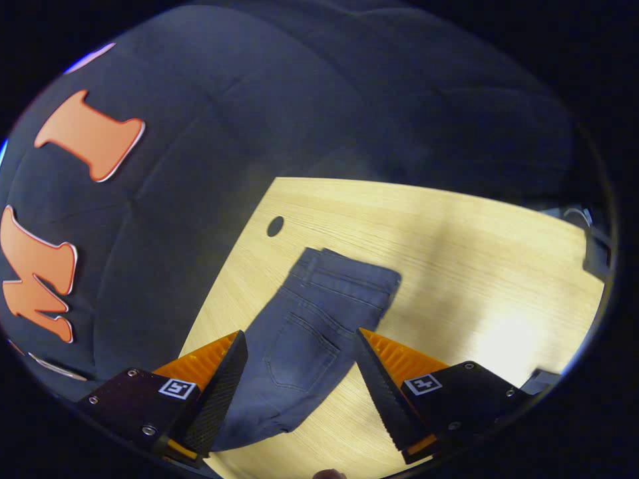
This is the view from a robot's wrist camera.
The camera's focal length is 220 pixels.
What's the z-distance of the jeans at (313, 319) from the camera? Measure in cm.
28.6 cm

In this picture, how far from the camera is point (450, 233)? Measure in cm.
22.2 cm

Does point (395, 371) lie farther from the camera than point (150, 289)? Yes or no?
no

Give the 3D distance separating the jeans at (313, 319) and point (395, 371). Measure in cm.
22.0 cm

